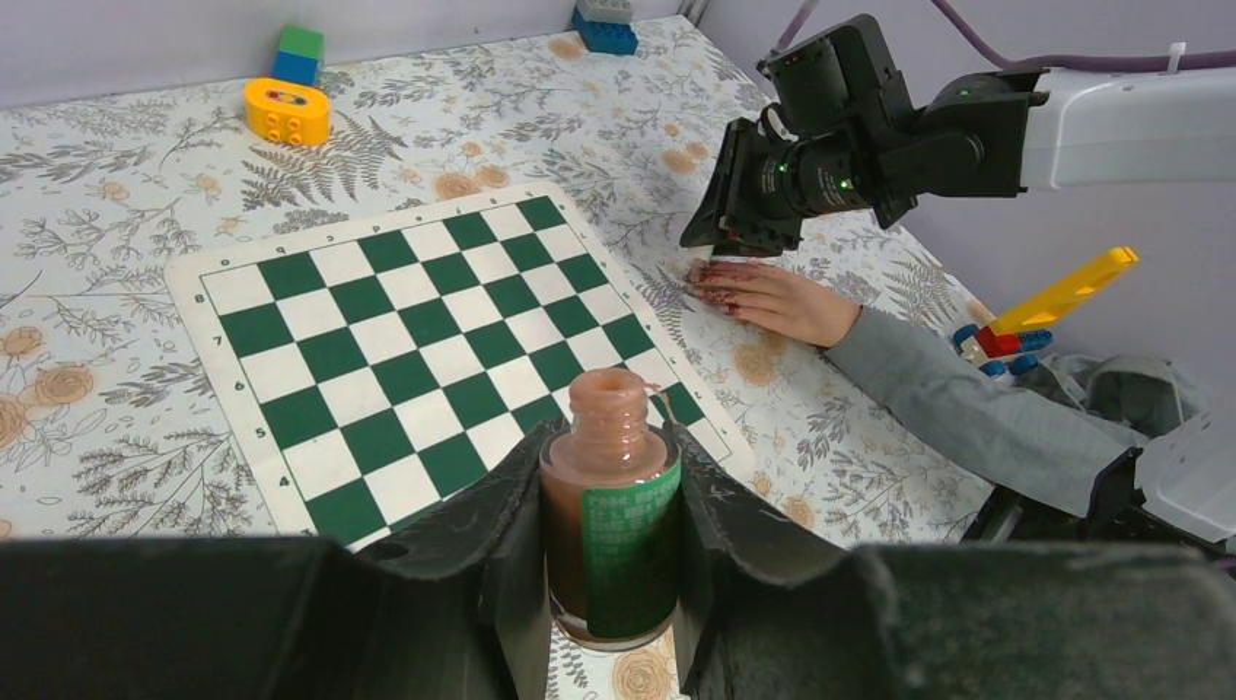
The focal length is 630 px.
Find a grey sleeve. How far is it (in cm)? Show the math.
Location: (1010, 436)
Edges: (952, 461), (991, 381)
Apparent size = √((991 − 952)² + (461 − 381)²) = 89 px
Physical size ≈ 8.3 cm
Depth = focal length × physical size ÷ apparent size = 630 × 8.3 ÷ 89 = 58.8 cm
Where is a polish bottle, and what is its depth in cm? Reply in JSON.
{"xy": [611, 477], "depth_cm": 10.7}
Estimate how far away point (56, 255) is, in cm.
40.8
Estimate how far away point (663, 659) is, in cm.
40.7
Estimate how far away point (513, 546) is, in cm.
8.4
